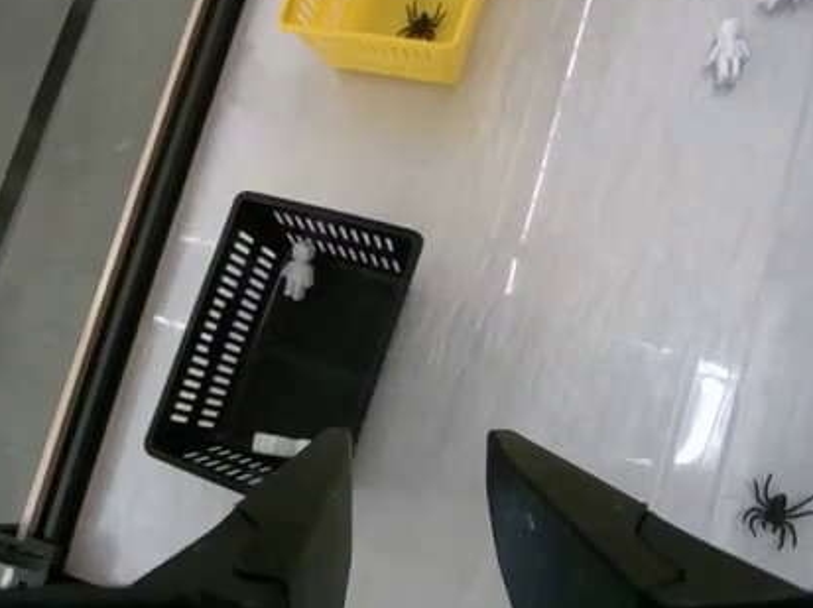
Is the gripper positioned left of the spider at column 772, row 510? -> yes
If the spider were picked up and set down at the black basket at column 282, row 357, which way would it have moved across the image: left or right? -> left
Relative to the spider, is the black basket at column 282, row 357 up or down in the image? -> up
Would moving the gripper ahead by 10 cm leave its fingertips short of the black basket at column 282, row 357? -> yes
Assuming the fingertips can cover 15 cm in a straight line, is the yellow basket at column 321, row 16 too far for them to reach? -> yes
